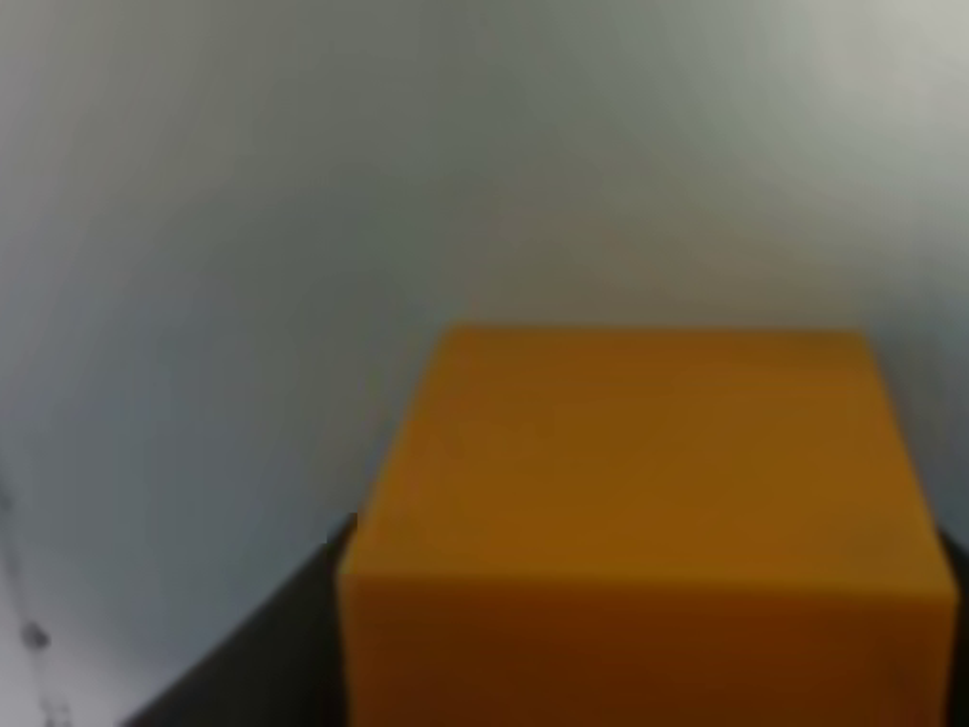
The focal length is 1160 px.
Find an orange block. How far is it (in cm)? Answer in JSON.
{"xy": [645, 519], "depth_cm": 7.9}
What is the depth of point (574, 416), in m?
0.09
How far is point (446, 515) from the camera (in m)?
0.08
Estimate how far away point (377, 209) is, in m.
0.11
